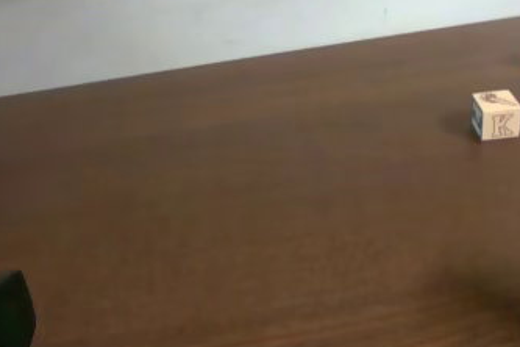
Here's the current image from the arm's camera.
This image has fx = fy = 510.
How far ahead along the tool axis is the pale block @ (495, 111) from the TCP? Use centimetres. About 28.9 cm.
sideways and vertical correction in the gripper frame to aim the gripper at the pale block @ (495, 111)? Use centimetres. The gripper should go 16.7 cm to the right and 10.1 cm down.
